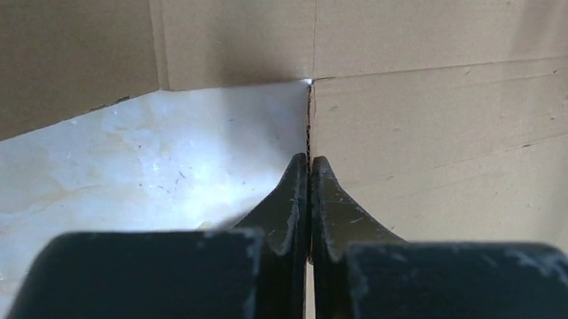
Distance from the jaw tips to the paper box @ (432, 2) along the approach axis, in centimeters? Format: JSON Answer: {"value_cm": 8}
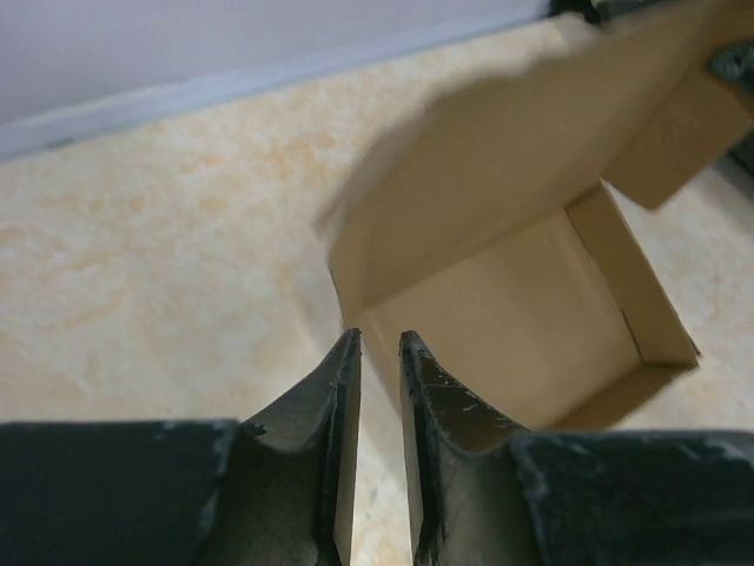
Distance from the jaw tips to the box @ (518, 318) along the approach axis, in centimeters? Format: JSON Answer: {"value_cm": 18}
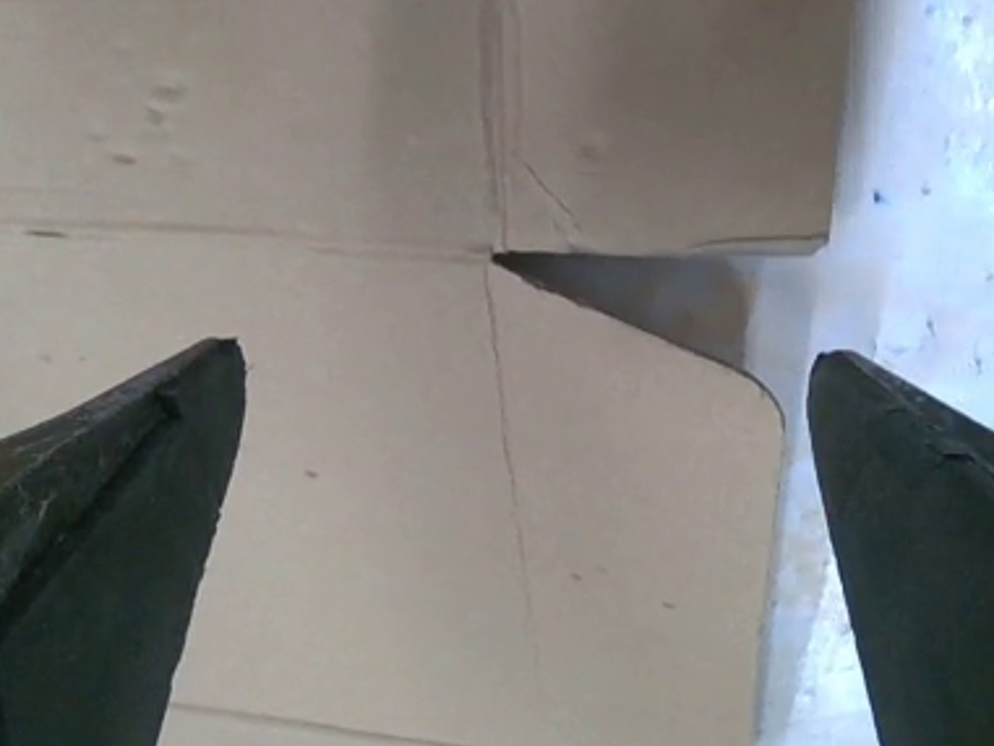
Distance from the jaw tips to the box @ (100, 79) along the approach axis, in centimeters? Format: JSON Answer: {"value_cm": 7}
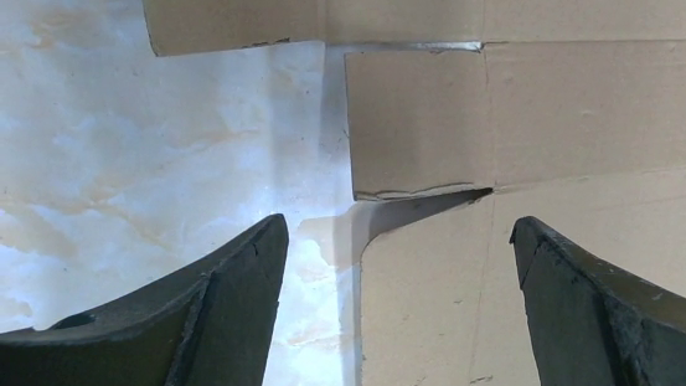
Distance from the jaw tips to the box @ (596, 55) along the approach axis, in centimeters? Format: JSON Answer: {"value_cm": 9}
